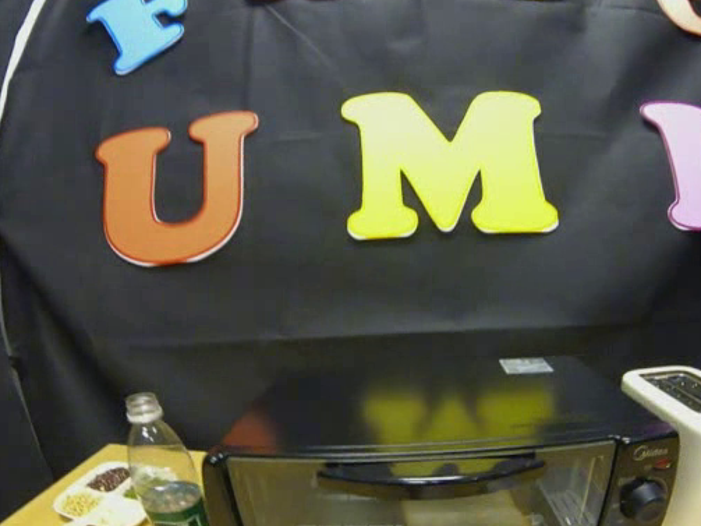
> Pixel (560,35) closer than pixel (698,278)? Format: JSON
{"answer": false}
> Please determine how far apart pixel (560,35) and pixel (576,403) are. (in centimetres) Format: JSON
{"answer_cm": 83.0}
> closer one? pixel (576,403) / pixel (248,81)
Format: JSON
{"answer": "pixel (576,403)"}
